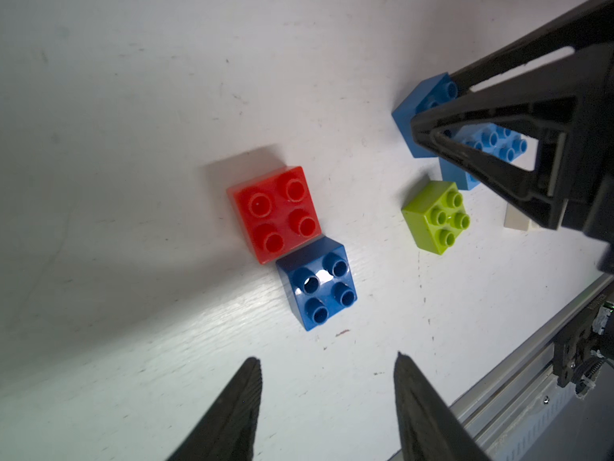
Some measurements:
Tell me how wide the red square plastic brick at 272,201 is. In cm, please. It's about 3.1 cm across.
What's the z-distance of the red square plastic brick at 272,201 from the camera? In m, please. It's 0.110 m away.
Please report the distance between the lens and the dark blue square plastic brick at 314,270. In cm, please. Roughly 12.5 cm.
